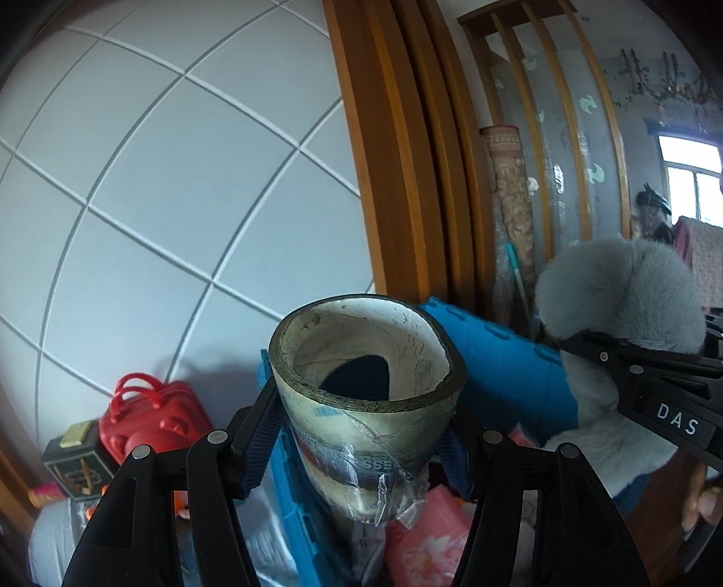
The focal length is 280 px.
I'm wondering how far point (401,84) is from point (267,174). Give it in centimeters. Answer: About 45.3 centimeters apart.
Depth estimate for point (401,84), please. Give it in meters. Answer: I'd estimate 0.583 meters.
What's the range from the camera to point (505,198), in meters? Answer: That's 0.950 meters.
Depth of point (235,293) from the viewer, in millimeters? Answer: About 657 millimeters.
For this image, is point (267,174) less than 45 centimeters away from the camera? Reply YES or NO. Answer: NO
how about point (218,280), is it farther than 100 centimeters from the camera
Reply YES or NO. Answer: NO
